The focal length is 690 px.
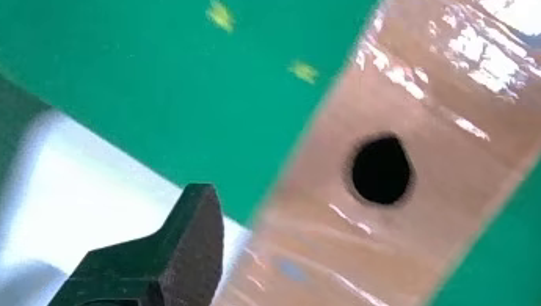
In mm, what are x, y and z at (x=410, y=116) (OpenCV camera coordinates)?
(33, -9, 161)

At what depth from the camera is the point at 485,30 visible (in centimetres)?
14.8

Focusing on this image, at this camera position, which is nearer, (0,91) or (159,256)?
(159,256)

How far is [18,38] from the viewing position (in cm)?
54.1

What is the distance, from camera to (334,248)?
180 mm

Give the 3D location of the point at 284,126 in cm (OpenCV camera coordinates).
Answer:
(1.1, -1.8, 47.5)

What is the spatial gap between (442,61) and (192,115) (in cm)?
36.1

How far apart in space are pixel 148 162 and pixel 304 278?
361 millimetres

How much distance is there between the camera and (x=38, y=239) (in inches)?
23.98

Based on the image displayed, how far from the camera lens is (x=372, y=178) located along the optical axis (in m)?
0.173

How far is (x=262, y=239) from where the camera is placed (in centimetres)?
18.8

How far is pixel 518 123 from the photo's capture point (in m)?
0.151

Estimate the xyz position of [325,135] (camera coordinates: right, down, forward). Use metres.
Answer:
(0.014, -0.004, 0.171)

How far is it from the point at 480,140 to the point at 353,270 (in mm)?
50

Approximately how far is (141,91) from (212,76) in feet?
0.197

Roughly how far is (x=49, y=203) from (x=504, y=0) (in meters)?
0.505

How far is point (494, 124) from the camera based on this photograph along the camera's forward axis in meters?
0.153

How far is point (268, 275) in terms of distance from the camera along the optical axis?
0.627 feet

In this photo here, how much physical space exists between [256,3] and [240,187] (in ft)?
0.441
